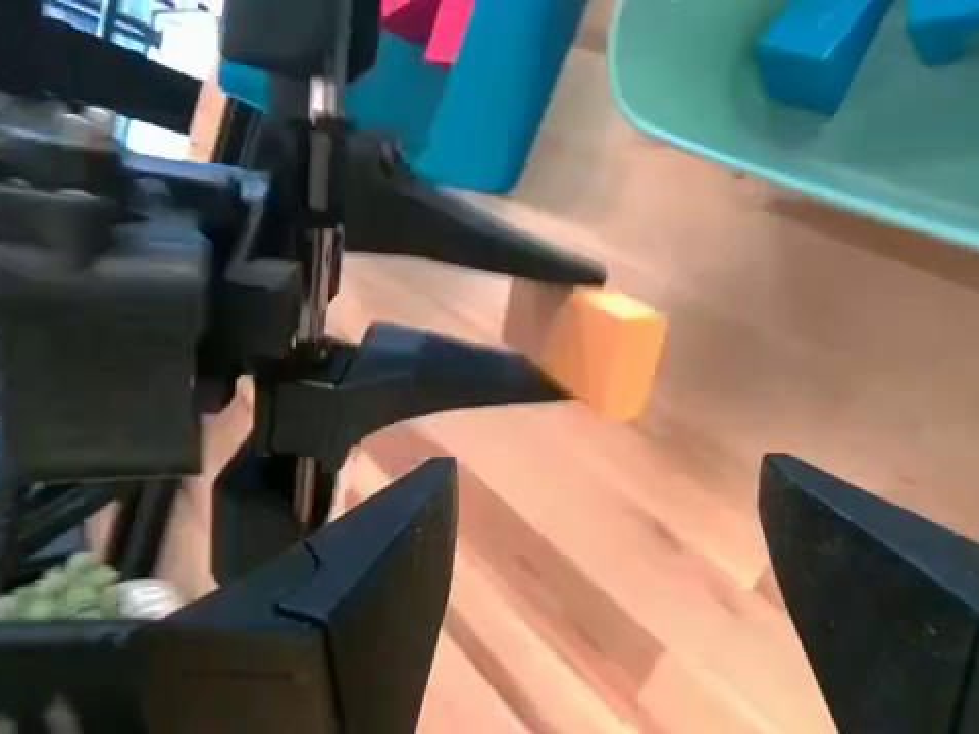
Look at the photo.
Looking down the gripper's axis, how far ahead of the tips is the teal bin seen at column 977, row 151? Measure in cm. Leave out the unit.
13.5

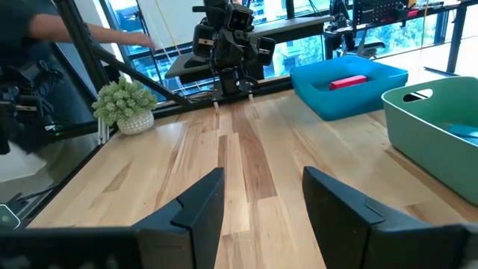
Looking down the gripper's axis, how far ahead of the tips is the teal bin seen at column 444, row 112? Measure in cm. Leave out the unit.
28.0

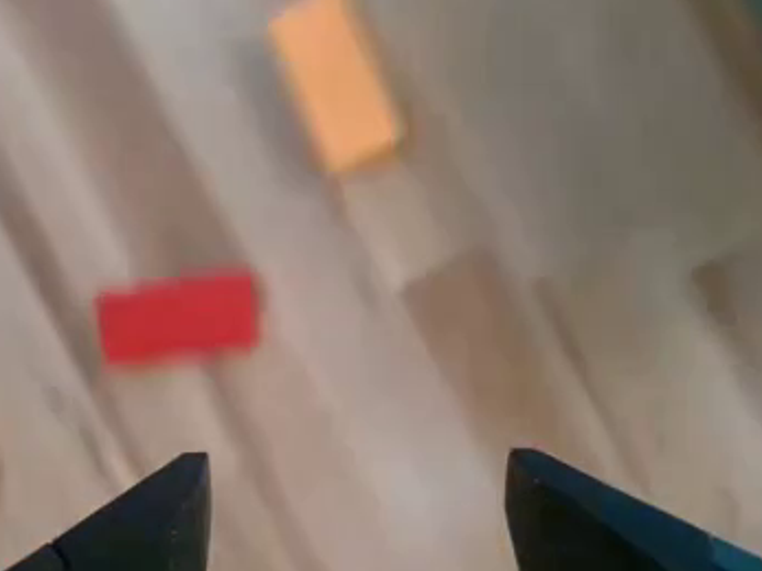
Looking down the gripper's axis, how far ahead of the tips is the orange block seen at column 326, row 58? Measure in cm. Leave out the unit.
18.0

